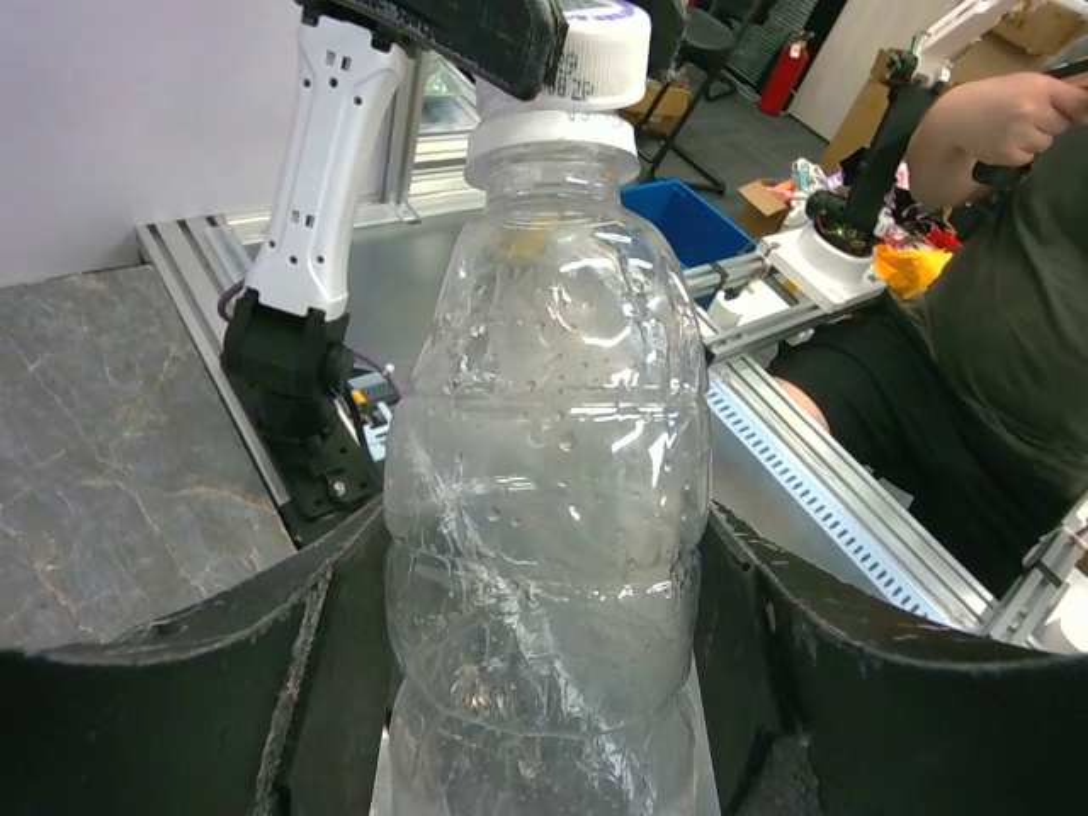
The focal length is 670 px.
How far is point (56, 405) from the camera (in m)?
0.545
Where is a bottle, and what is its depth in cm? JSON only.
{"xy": [549, 459], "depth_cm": 9.8}
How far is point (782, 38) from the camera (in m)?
3.727
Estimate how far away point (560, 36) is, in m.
0.104
